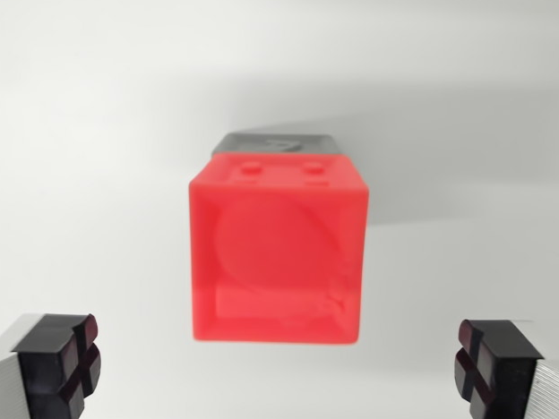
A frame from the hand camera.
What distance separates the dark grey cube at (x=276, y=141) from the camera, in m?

0.220 m

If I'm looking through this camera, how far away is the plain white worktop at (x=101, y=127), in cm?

23.6 cm

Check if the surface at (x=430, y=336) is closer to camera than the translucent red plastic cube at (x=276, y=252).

No

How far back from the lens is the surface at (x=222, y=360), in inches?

10.9 in

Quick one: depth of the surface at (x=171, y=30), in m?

0.221 m

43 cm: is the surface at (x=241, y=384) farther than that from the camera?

No

